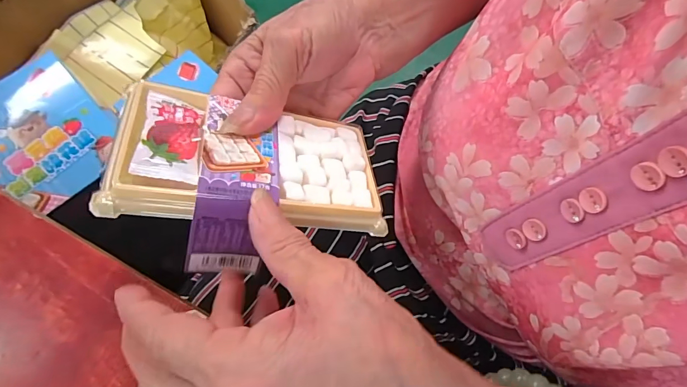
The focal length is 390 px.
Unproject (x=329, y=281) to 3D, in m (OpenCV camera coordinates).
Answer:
(-0.005, 0.033, 0.146)

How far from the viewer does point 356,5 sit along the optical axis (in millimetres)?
225

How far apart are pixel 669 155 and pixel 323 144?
15.9 cm

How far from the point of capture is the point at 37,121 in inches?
16.57

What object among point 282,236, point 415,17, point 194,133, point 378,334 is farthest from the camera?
point 415,17

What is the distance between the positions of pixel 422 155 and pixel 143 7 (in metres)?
0.698

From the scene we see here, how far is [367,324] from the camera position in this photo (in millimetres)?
136

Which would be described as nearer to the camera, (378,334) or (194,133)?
(378,334)

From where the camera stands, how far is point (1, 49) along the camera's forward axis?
30.55 inches

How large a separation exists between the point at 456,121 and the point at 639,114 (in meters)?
0.098

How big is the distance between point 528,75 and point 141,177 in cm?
19.2

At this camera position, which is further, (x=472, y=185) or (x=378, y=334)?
(x=472, y=185)

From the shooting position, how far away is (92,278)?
229 mm

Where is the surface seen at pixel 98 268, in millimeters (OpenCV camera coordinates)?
(-146, 45, 231)

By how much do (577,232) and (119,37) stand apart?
3.223 ft

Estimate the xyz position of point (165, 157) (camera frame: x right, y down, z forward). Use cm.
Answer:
(-8.3, -1.7, 18.1)

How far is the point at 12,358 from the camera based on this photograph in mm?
215

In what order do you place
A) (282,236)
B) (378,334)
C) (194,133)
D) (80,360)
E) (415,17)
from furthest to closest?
(415,17), (80,360), (194,133), (282,236), (378,334)

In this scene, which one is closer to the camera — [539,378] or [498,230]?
[539,378]

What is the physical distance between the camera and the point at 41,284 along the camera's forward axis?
22.7 centimetres

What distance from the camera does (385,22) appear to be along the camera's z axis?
24.4 centimetres

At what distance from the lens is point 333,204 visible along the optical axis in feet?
0.649

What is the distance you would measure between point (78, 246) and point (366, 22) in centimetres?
22.0
